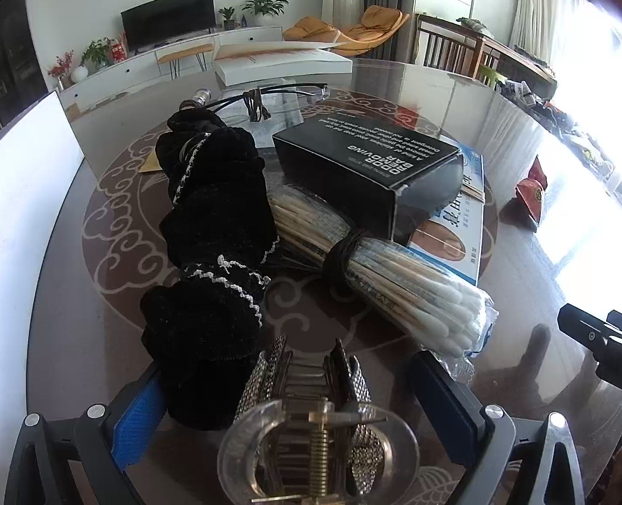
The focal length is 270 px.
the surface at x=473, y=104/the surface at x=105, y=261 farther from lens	The surface at x=473, y=104.
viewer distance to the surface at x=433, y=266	107 millimetres.
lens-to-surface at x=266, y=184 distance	179 millimetres.
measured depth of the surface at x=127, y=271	137 millimetres.
